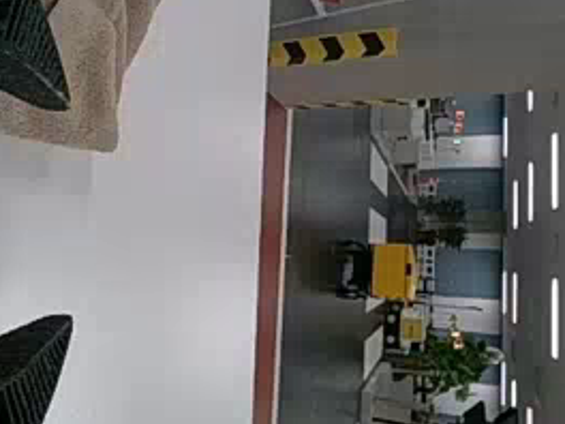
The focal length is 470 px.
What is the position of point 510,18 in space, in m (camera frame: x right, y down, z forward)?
(0.940, -0.803, 1.980)

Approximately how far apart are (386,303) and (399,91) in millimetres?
6368

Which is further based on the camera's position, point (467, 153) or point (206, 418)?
point (467, 153)

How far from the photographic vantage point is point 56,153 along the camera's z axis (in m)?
0.293

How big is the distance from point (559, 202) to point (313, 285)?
5.571 metres

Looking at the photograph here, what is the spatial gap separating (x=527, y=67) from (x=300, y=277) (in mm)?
2059

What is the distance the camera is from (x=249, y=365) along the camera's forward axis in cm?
58.1

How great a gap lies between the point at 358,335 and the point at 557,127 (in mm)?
4986

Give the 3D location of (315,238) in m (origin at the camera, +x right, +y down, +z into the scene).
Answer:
(0.275, 0.229, 4.021)

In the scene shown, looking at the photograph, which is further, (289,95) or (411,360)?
(411,360)

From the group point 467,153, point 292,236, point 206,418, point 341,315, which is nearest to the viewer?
point 206,418

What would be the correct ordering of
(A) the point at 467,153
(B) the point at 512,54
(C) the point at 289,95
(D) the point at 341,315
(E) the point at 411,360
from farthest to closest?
(A) the point at 467,153 > (E) the point at 411,360 > (D) the point at 341,315 > (C) the point at 289,95 > (B) the point at 512,54

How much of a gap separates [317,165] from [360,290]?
151.2 cm

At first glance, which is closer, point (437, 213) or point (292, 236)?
point (292, 236)

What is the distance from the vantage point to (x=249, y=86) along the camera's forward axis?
0.575 meters

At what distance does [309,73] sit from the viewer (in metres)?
2.517

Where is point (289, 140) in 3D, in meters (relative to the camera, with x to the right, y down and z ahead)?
(0.046, -0.506, 3.293)

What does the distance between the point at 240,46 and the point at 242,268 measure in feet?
0.879

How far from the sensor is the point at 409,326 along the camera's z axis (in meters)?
8.305

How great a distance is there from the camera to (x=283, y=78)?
2.600 metres

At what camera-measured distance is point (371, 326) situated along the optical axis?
23.022ft

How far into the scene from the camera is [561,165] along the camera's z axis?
752.0cm

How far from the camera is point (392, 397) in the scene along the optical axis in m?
8.665
